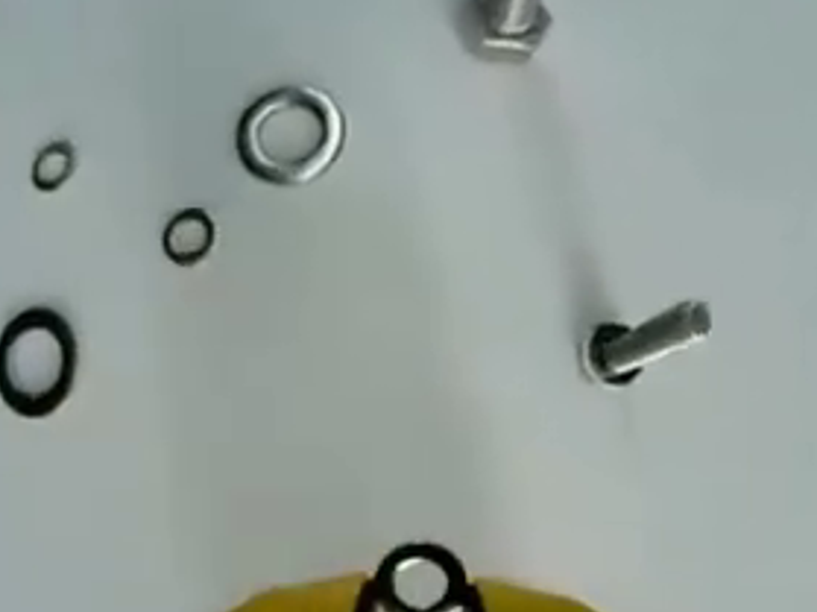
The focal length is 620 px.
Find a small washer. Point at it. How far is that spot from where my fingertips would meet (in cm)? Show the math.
Where the fingertips would meet: pixel (411, 598), depth ~ 12.5 cm
Small washer: pixel (285, 171), depth ~ 18.8 cm
Ahead = object depth - fingertip depth = 18.8 - 12.5 = 6.3 cm
Right of the fingertips ~ -3.7 cm
Down from the fingertips ~ -10.6 cm
Total distance = sqrt(ahead**2 + right**2 + down**2) = sqrt(6.3**2 + (-3.7)**2 + (-10.6)**2) = 12.9 cm
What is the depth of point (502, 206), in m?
0.19
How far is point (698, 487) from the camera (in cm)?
16.8
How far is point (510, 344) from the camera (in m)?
0.18
